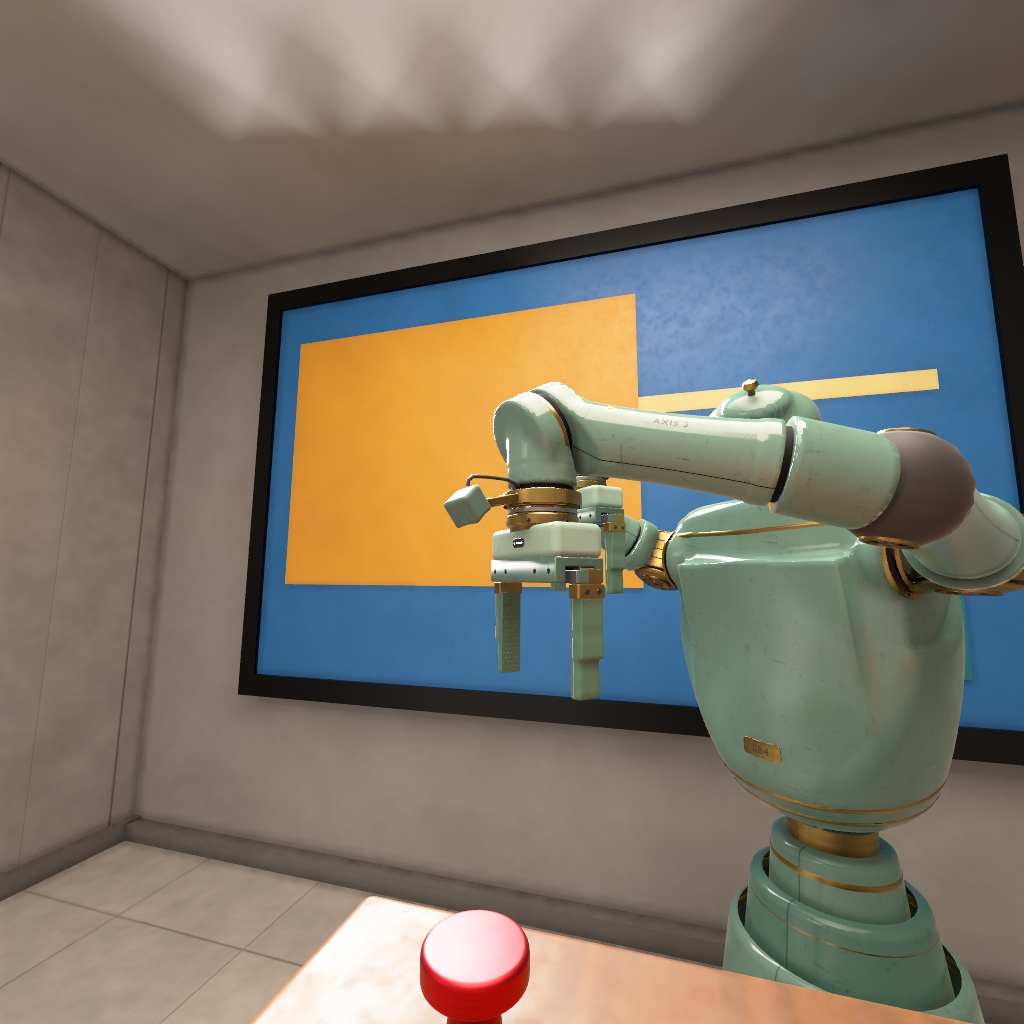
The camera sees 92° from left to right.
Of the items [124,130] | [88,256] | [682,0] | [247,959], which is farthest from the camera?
[88,256]

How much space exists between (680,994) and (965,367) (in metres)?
1.735

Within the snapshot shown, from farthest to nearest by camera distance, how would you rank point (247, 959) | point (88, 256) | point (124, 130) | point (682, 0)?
1. point (88, 256)
2. point (124, 130)
3. point (247, 959)
4. point (682, 0)

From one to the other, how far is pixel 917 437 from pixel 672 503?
4.041 ft

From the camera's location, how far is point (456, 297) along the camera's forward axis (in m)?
1.906

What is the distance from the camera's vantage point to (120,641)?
207.7 centimetres

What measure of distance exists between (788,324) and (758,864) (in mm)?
1454

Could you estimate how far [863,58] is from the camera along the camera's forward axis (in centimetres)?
137.8

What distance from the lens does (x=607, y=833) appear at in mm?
1572

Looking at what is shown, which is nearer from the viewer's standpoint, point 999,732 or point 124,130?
point 999,732

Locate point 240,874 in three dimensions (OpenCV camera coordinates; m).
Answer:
(-0.991, 1.324, 1.805)

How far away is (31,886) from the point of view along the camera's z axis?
172.8 centimetres

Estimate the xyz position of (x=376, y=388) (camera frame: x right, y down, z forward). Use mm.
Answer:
(-534, -487, 1949)

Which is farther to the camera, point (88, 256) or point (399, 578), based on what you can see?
point (88, 256)

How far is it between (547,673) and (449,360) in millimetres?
1185

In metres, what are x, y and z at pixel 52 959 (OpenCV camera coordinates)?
(-1.301, 1.267, 1.400)

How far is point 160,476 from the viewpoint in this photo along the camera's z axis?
226.7 cm

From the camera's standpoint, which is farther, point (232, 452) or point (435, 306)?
point (232, 452)

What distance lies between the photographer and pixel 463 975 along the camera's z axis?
0.959 ft

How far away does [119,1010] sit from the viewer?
1.237 m

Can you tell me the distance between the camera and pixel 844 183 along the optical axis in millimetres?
1622

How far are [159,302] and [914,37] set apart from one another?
289.2 cm

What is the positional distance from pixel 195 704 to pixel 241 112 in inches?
86.33
